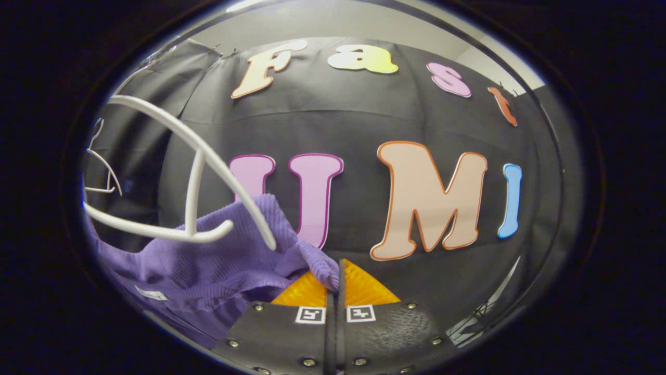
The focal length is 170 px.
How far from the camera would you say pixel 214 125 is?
39.5cm

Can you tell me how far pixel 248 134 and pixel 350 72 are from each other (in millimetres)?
370

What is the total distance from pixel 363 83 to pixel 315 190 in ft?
1.20

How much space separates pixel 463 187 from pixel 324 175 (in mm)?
340

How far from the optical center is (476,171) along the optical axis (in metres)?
0.32

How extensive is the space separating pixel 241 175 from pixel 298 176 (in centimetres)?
15.7

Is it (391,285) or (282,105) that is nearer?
(391,285)

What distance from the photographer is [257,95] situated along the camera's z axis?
1.281 ft

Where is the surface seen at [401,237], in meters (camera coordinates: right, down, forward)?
(0.145, 0.111, 0.325)

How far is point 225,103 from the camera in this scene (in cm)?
40.1

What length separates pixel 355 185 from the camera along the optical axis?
1.115 feet

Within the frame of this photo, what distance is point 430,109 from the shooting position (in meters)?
0.35

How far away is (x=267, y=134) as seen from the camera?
0.37 m

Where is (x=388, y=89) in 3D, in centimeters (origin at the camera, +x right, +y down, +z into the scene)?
(15.1, -32.0, 36.1)

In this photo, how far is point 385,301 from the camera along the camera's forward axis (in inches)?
2.82
